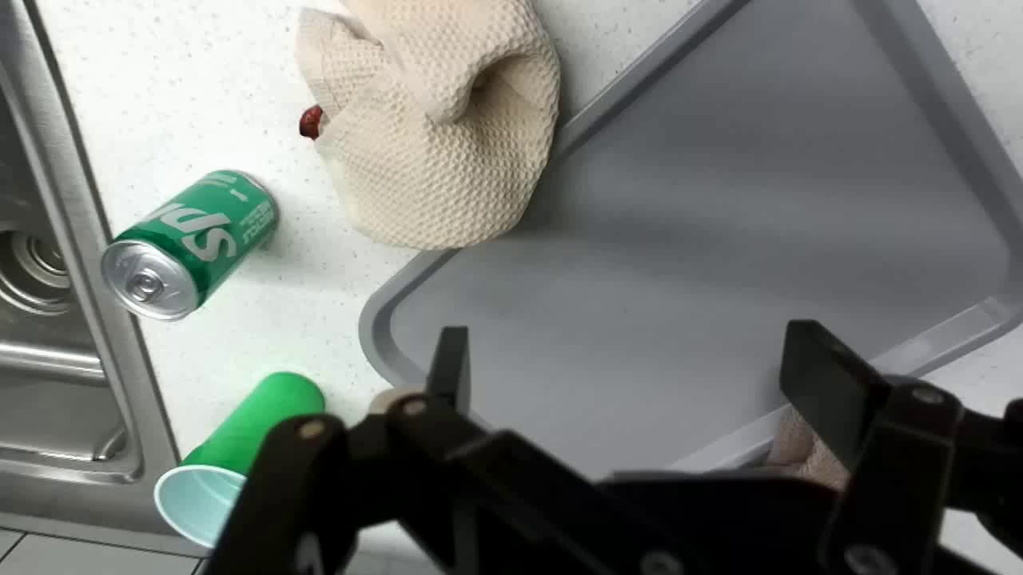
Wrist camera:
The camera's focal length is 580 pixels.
As far as I can tell, the green Sprite can at 176,254 is 32 cm from the camera.
To grasp the green Sprite can at 176,254, the gripper must open about 6 cm.
In camera coordinates, the towel at 431,73 has a depth of 29 cm.
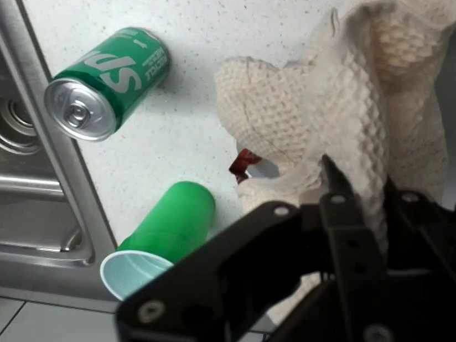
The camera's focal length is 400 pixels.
As far as I can tell, the towel at 344,105 is 14 cm from the camera.
In camera coordinates, the green Sprite can at 96,92 has a depth of 28 cm.
